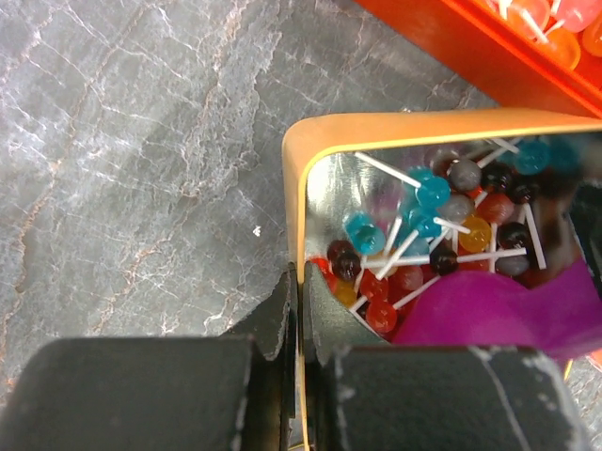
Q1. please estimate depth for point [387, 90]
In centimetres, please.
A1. 19cm

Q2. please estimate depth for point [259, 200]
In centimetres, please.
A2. 20cm

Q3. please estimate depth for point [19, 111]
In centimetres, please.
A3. 19cm

